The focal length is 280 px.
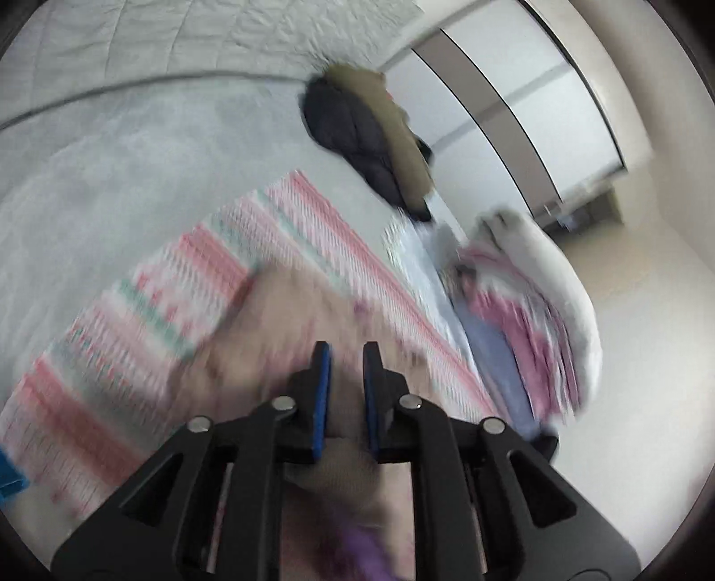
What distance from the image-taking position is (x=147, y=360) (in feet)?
0.82

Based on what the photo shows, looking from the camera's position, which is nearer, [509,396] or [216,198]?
[216,198]

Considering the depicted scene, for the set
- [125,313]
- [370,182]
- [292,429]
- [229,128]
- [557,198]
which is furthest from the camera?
[557,198]

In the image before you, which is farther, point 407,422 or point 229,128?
point 229,128

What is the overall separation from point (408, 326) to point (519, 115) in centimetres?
190.4

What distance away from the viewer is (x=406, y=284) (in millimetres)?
725

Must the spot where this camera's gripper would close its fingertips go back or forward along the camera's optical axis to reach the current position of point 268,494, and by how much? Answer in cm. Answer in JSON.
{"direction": "back", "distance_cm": 8.3}

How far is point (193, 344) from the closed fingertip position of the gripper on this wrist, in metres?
0.26

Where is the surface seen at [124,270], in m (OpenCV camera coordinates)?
(-0.276, -0.020, 0.258)

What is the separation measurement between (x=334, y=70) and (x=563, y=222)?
7.320 ft

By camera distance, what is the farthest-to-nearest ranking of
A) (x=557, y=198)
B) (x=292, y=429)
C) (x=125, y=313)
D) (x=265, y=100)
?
(x=557, y=198) → (x=265, y=100) → (x=125, y=313) → (x=292, y=429)

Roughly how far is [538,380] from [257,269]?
0.93 meters

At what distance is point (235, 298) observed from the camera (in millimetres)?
369

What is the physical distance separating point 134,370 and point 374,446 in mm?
304

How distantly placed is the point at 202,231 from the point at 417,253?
2.147ft

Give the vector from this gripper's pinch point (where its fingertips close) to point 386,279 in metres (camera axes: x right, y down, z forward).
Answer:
(0.098, -0.051, 0.530)

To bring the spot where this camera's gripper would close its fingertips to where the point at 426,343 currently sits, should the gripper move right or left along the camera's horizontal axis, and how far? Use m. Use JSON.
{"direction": "right", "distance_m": 0.210}

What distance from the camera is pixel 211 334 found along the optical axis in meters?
0.32

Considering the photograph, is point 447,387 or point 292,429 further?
point 447,387

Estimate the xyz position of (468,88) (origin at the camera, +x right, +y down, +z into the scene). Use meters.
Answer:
(0.881, -1.420, 1.442)

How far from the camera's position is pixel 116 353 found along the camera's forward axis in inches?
8.82

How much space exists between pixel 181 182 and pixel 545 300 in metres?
0.93

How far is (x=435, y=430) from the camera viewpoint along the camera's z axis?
6.7cm

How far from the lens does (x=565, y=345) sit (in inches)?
25.36

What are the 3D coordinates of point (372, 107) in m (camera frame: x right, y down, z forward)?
(0.079, -0.547, 0.704)

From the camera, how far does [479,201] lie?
1893 millimetres

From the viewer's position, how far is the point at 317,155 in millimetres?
676
